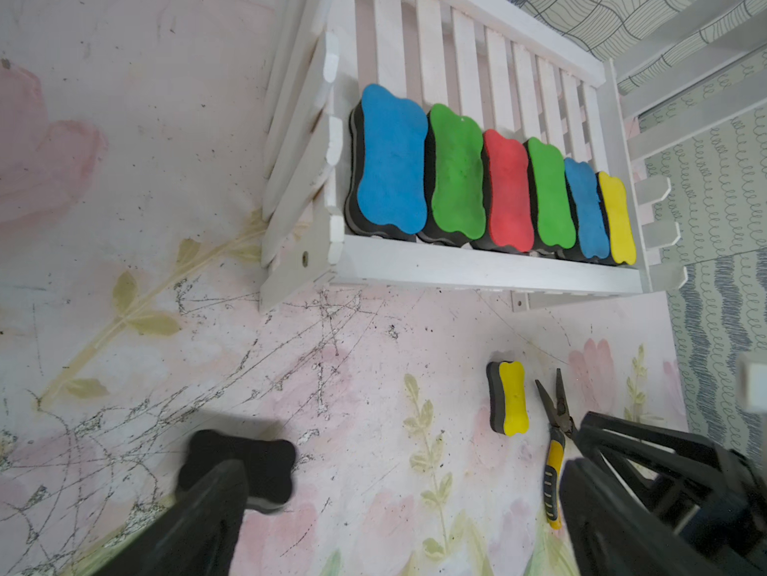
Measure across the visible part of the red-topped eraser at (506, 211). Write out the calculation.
Real size ≈ 7.1 cm
Edges: (502, 250), (514, 140)
Apparent size = sqrt((514 - 502)^2 + (250 - 140)^2) = 111 px
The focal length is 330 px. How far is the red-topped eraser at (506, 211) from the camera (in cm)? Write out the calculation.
Depth = focal length * real size / apparent size = 330 * 7.1 / 111 = 21.1 cm
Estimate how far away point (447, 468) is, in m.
0.327
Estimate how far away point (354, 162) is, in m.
0.157
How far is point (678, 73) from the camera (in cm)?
26.8
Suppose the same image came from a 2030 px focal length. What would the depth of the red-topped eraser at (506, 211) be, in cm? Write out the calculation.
Depth = focal length * real size / apparent size = 2030 * 7.1 / 111 = 129.8 cm
